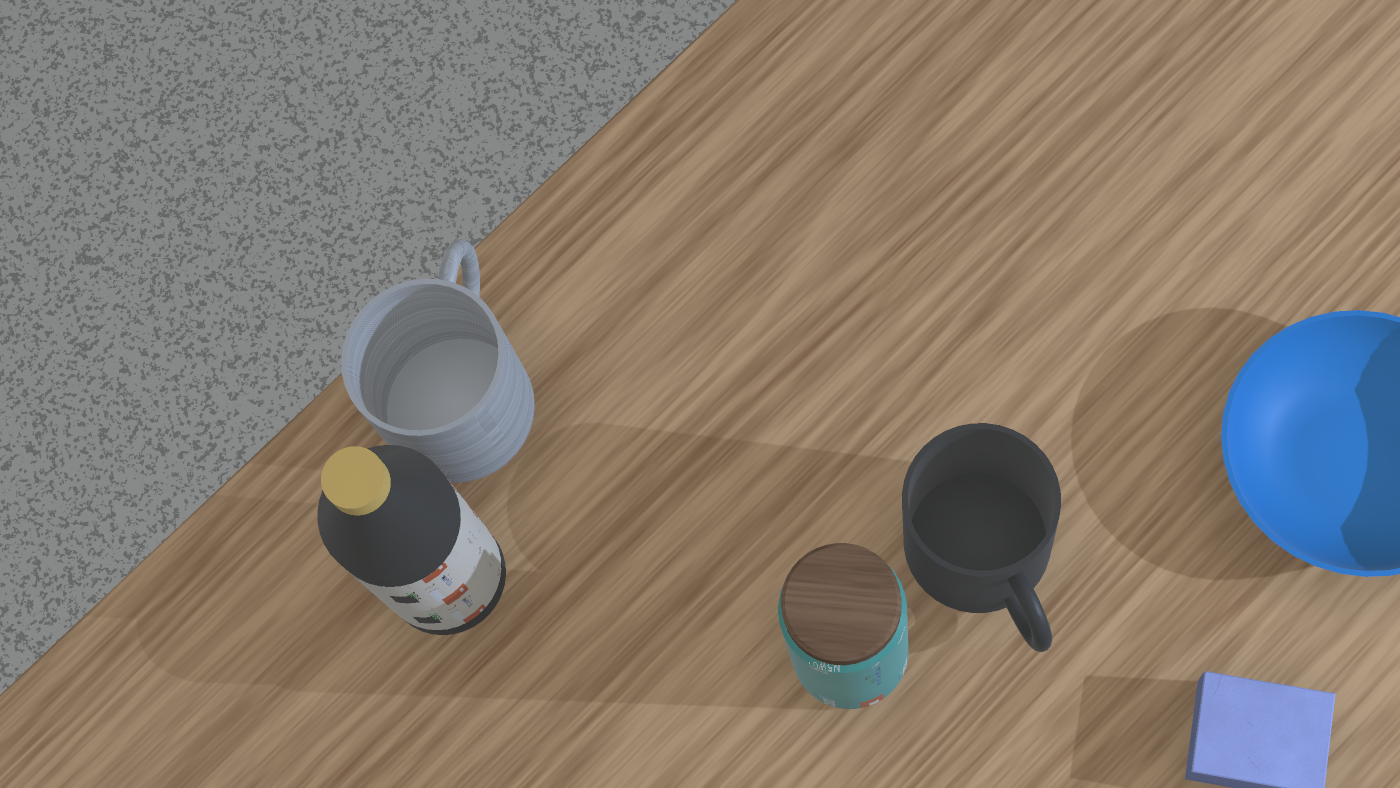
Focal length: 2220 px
straight-line distance the block seen at <1259, 734> to the mug seen at <983, 523>	18 centimeters.
the surface at <136, 253> or the block seen at <1259, 734> farther away	The surface at <136, 253>.
camera depth of the mug seen at <983, 523>	120 centimeters.
